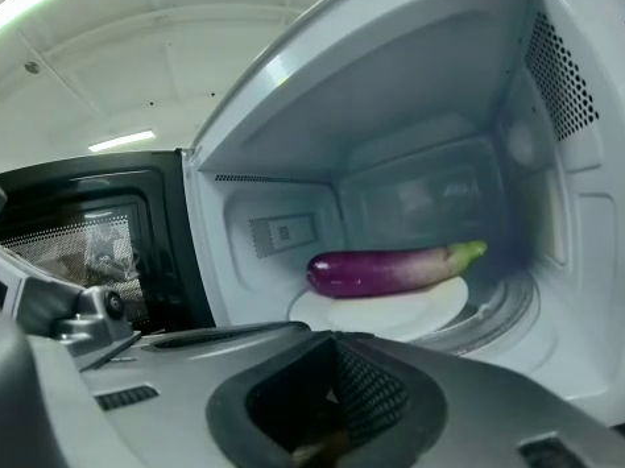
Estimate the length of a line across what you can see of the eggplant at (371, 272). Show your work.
Real size ≈ 14.7 cm
Opposite edges: (307, 277), (467, 265)
Size in pixels = √((467 − 307)² + (277 − 265)²) = 160 px
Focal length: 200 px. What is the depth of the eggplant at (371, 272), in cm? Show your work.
Distance from the camera = focal length × real size ÷ size in pixels = 200 × 14.7 ÷ 160 = 18.4 cm
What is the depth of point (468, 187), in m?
0.257
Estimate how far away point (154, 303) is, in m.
0.149
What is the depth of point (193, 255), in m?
0.176
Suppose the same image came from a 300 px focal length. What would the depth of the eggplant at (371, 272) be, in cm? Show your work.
Distance from the camera = focal length × real size ÷ size in pixels = 300 × 14.7 ÷ 160 = 27.6 cm
